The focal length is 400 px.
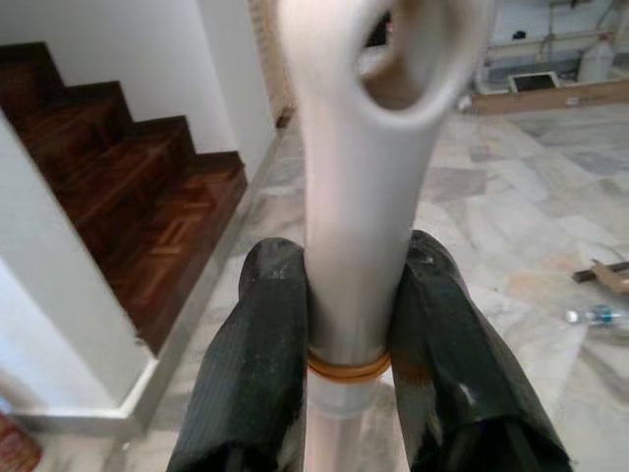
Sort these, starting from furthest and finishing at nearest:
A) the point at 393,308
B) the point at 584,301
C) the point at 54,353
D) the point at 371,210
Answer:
the point at 584,301 > the point at 54,353 > the point at 393,308 > the point at 371,210

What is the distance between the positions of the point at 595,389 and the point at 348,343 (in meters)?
0.980

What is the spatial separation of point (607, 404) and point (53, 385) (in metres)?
1.135

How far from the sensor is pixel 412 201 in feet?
0.226

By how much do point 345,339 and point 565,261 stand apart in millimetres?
1260

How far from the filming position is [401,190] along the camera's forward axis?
0.065 meters

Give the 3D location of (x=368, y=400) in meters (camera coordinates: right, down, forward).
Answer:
(0.014, 0.046, 0.109)

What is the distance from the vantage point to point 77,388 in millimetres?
824

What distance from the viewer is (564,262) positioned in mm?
1130

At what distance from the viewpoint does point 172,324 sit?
103.7 centimetres

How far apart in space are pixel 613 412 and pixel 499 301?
32.9 cm

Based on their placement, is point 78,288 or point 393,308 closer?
point 393,308

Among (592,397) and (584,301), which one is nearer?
(592,397)

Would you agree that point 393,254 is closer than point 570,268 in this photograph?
Yes

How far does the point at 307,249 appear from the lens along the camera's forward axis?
3.10 inches

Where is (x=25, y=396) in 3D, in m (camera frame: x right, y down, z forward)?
(-0.642, 0.358, 0.877)

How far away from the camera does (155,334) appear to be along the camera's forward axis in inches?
38.02

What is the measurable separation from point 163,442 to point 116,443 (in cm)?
11.3

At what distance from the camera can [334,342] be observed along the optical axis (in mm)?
86

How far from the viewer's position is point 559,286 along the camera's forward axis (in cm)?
105.4

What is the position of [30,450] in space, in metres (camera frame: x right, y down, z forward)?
(-0.628, 0.476, 0.878)

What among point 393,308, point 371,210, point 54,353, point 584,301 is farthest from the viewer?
point 584,301

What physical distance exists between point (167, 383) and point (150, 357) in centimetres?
9.3
